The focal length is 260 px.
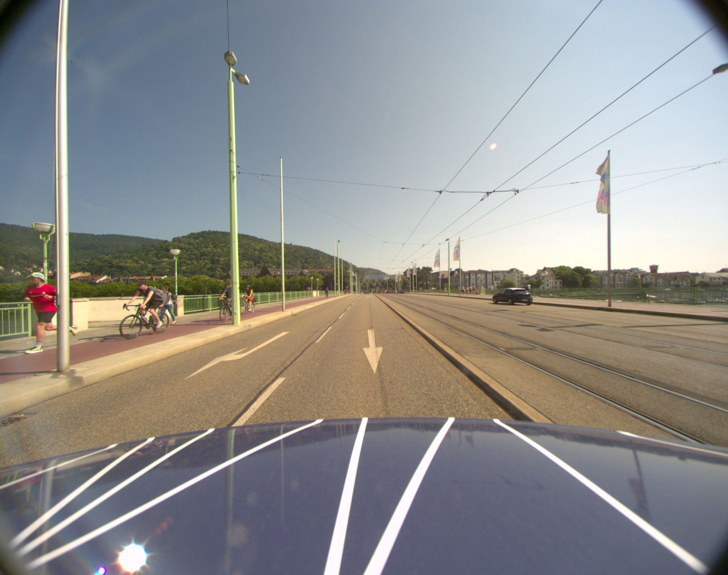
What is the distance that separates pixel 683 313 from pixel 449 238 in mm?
37310

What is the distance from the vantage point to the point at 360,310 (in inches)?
758

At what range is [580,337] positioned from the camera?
746 cm

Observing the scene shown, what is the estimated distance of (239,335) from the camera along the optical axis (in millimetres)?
9568

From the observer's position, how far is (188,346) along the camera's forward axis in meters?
7.22

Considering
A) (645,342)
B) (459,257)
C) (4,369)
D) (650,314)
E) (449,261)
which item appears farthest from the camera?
(449,261)

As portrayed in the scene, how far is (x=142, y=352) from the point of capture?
643 cm

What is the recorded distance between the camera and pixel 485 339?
7.37 meters

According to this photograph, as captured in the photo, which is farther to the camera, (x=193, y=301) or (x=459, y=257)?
(x=459, y=257)

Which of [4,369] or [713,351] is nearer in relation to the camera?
[4,369]

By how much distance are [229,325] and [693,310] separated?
2371cm

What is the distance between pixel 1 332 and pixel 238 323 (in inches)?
234

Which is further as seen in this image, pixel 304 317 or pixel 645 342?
pixel 304 317

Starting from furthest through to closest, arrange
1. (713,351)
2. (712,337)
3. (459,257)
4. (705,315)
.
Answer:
1. (459,257)
2. (705,315)
3. (712,337)
4. (713,351)

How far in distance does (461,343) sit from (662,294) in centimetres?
2060

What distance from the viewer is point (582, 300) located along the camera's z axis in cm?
2274

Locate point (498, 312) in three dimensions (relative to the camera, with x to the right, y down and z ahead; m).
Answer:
(7.53, 1.25, 14.49)

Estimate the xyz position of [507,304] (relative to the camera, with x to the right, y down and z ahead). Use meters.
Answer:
(12.68, 1.25, 22.76)

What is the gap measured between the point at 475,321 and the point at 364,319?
542 centimetres

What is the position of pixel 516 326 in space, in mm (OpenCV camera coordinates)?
(5586, 1342, 9431)

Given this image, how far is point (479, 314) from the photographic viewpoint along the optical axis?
13651mm

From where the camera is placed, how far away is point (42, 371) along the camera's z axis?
5.00m

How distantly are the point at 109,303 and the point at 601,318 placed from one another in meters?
22.6
